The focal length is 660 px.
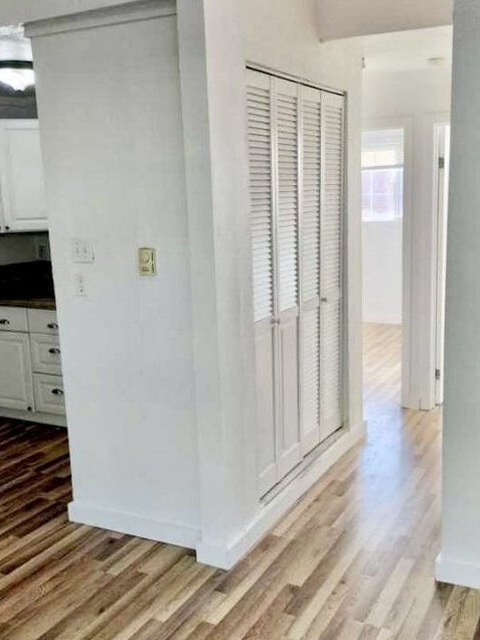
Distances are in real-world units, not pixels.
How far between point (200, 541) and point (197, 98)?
1786mm

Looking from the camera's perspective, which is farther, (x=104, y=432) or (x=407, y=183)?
(x=407, y=183)

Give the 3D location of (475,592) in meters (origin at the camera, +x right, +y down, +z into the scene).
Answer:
(0.89, 1.03, 2.50)

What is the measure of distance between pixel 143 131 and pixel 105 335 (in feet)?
2.93

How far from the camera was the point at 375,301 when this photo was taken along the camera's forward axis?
7.80 m

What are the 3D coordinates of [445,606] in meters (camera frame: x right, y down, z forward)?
(0.76, 1.05, 2.43)

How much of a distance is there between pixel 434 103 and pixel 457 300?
90.3 inches

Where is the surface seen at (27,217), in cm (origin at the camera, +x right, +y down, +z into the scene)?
(-143, -69, 454)

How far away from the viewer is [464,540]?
2533 millimetres

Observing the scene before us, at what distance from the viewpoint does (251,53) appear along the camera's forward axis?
2.67 meters

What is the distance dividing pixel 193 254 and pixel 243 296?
0.31 m

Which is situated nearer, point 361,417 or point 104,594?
point 104,594

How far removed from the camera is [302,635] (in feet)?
7.60

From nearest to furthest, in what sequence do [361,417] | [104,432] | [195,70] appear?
[195,70]
[104,432]
[361,417]

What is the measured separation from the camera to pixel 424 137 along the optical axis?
427cm

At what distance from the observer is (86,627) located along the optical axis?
2422mm

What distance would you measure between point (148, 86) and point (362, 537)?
212 cm

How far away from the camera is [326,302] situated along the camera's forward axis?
362 centimetres

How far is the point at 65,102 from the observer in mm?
2807

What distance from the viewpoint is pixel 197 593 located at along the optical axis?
258 centimetres

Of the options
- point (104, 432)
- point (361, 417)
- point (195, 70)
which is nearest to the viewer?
point (195, 70)

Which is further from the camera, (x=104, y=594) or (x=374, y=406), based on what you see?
(x=374, y=406)

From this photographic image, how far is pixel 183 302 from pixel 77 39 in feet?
3.79
